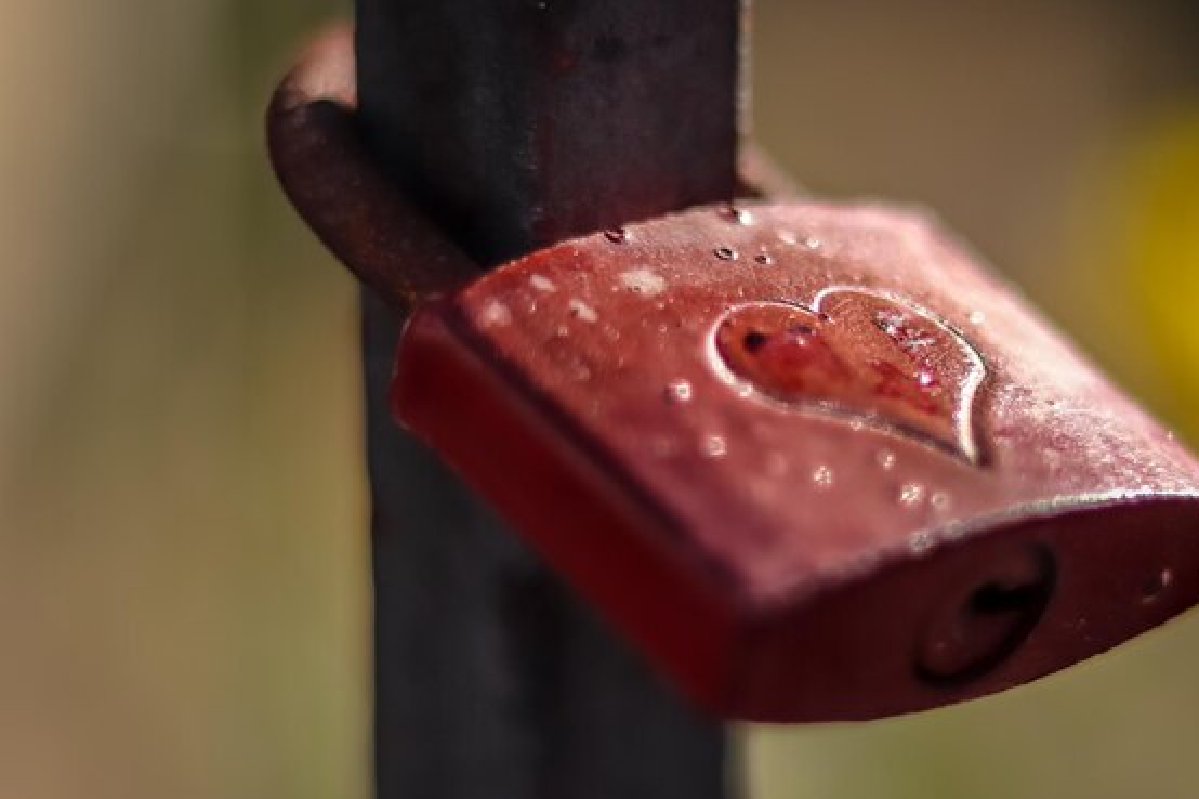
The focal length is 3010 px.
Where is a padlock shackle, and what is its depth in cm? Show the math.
Location: (369, 193)
Endpoints: (269, 150), (797, 193)
Apparent span = √((797 - 269)² + (193 - 150)²) = 530 px
Physical span ≈ 3.2 cm
Depth = focal length × physical span / apparent span = 3010 × 3.2 / 530 = 18.2 cm
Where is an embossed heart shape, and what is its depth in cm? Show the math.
Location: (860, 364)
Endpoints: (717, 325), (977, 393)
Apparent span = √((977 - 717)² + (393 - 325)²) = 269 px
Physical span ≈ 1.5 cm
Depth = focal length × physical span / apparent span = 3010 × 1.5 / 269 = 16.8 cm
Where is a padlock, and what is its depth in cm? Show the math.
Location: (784, 436)
Endpoints: (282, 176), (1191, 600)
Apparent span = √((1191 - 282)² + (600 - 176)²) = 1003 px
Physical span ≈ 5.6 cm
Depth = focal length × physical span / apparent span = 3010 × 5.6 / 1003 = 16.8 cm
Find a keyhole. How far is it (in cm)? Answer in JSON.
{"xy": [987, 620], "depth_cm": 16.7}
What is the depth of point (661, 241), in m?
0.179
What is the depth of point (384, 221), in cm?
17.8
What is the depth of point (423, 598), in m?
0.189
